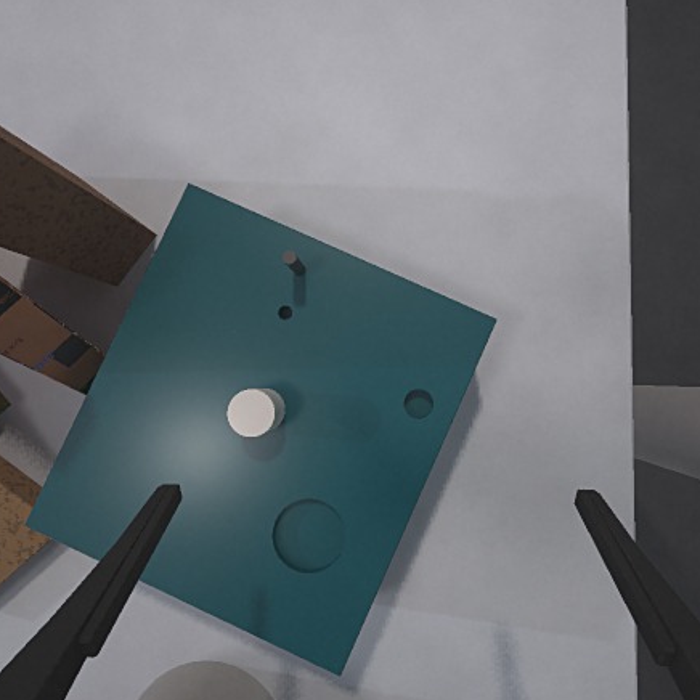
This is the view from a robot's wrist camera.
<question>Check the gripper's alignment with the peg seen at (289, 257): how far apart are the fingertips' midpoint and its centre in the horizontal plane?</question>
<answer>~7.1cm</answer>
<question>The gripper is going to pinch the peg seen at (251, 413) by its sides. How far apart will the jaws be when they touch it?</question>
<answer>~1.6cm</answer>
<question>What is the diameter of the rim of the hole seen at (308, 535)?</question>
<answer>~2.7cm</answer>
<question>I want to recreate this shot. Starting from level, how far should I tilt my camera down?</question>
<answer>~85°</answer>
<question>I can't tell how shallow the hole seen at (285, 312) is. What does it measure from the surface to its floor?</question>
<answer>~0.6cm</answer>
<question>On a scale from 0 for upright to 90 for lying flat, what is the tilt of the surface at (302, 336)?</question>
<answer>~90°</answer>
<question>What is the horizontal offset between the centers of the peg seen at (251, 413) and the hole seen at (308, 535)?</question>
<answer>~4.9cm</answer>
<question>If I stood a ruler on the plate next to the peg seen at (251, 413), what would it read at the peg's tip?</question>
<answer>~1.6cm</answer>
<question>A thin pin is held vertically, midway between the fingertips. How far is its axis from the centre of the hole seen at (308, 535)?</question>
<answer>~4.2cm</answer>
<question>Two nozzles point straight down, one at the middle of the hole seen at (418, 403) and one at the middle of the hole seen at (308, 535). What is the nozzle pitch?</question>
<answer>~6.2cm</answer>
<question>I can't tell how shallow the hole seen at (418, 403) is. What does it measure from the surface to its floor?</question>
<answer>~0.6cm</answer>
